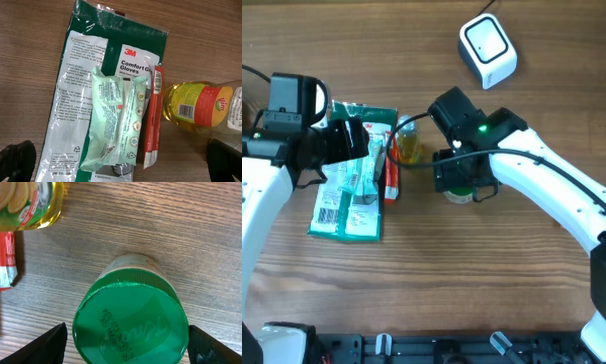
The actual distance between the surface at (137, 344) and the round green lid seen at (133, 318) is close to 0.6 inches.
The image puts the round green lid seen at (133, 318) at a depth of 3.2 inches.
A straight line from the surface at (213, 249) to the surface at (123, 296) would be 4.7 inches long.
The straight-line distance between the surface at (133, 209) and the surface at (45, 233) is 3.6 inches.
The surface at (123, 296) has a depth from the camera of 3.1 inches.
